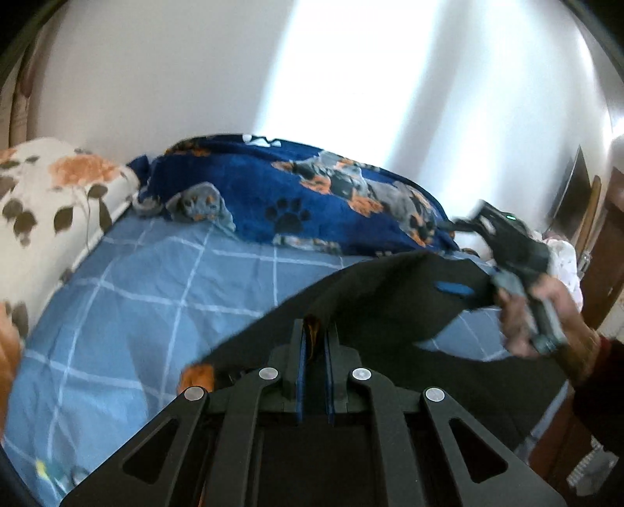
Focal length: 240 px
Question: Give a pixel on the bed, and its distance along the optical axis in millimeters.
Answer: x=156, y=289, 265 millimetres

Question: What is the distance between the camera and the paw-print blanket at x=296, y=203 in millimeters?
Answer: 414

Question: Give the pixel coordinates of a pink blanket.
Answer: Not found.

